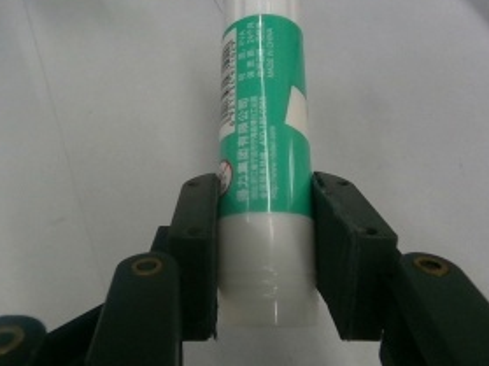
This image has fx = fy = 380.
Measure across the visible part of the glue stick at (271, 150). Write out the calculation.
Real span: about 1.9 cm
Opposite edges: (221, 150), (307, 150)
Span in the image = 307 - 221 = 86 px
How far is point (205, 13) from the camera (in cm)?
18.6
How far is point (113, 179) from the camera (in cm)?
16.2
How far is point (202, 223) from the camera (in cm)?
7.1
